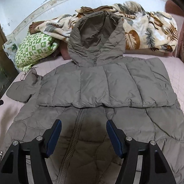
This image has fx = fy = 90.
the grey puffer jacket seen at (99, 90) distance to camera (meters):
0.201
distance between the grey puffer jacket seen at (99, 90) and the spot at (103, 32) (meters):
0.335
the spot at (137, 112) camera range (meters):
0.163
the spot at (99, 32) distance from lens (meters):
0.366
